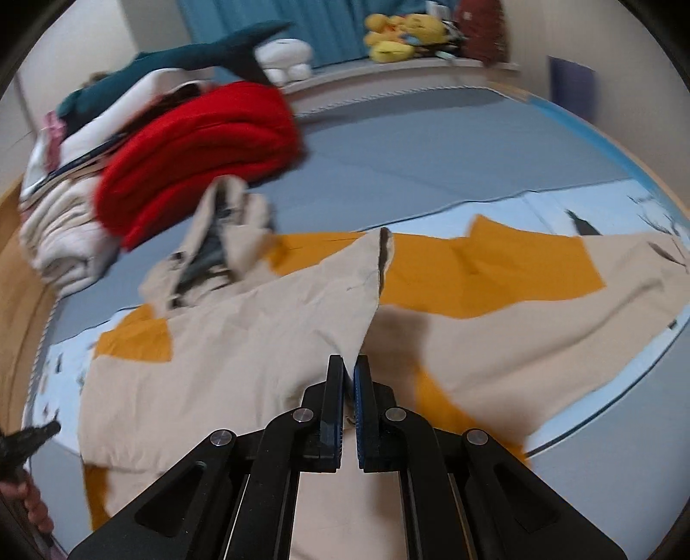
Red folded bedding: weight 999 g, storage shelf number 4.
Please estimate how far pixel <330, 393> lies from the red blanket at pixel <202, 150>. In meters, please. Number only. 0.58
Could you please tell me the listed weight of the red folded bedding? The listed weight of the red folded bedding is 999 g.
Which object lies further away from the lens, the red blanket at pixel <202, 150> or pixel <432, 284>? red blanket at pixel <202, 150>
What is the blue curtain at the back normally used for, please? Covering a window or blocking light
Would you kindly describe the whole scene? A beige and mustard-yellow garment is spread out on a bed with a grey-blue cover, and the dark jaws of a gripper reach towards it. Folded bedding, including a bright red piece, is stacked at the left, with a dark teal plush toy on top. More soft toys sit on a ledge at the back near a blue curtain, and part of a hand is visible at the left edge.
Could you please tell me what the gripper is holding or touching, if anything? A piece of beige fabric
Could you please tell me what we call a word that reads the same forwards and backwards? A palindrome
